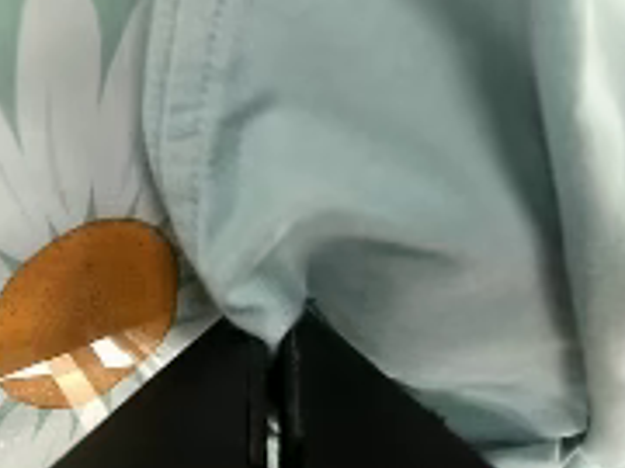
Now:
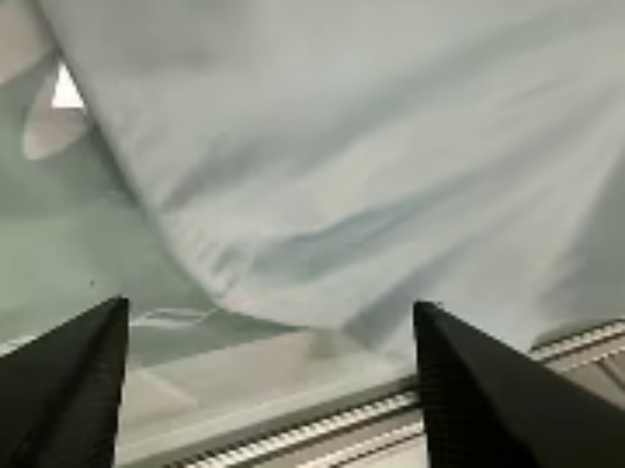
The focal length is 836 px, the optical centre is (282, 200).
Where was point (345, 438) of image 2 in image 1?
out of view
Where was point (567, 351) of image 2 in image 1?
out of view
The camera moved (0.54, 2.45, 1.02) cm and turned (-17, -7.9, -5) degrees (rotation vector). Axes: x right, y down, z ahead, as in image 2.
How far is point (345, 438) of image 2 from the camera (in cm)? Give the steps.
Same point in image 1: out of view, so can't triangulate
Depth by eye ≈ 32.6 cm
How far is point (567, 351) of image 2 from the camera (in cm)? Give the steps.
Same point in image 1: out of view, so can't triangulate
Depth by eye ≈ 40.9 cm
